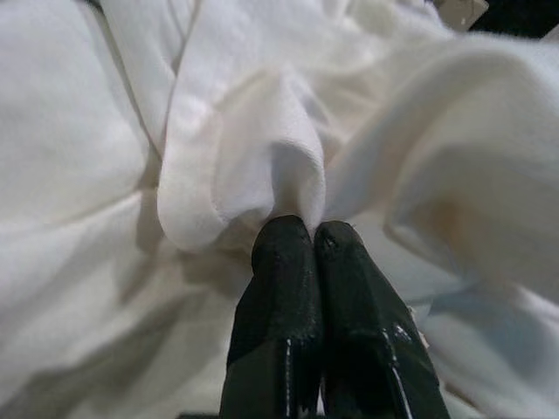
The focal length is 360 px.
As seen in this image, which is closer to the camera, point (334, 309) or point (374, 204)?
point (334, 309)

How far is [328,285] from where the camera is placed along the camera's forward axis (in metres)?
0.07

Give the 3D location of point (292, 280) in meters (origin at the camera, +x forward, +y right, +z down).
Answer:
(0.068, 0.002, 0.013)

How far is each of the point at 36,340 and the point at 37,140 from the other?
44 millimetres

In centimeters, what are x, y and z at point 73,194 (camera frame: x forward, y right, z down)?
(8.0, -4.7, -0.5)

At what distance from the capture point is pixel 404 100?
0.09 meters

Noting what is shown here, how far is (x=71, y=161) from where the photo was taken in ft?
0.26

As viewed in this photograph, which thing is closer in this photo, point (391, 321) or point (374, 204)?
point (391, 321)

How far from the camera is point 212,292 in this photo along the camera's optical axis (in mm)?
100

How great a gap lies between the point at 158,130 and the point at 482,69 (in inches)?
2.93

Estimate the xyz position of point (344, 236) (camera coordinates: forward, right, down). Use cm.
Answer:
(8.0, 1.4, 0.5)

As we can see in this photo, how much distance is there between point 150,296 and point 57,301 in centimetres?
2.1

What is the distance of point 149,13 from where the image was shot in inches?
3.33

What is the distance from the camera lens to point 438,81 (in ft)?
0.25

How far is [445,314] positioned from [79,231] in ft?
0.33

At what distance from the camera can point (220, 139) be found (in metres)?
0.09

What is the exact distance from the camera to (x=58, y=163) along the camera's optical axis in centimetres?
7.8

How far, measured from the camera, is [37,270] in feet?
0.25

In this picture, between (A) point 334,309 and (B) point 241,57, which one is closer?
(A) point 334,309

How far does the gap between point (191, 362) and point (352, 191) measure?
65mm

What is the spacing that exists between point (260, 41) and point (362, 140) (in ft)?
0.14
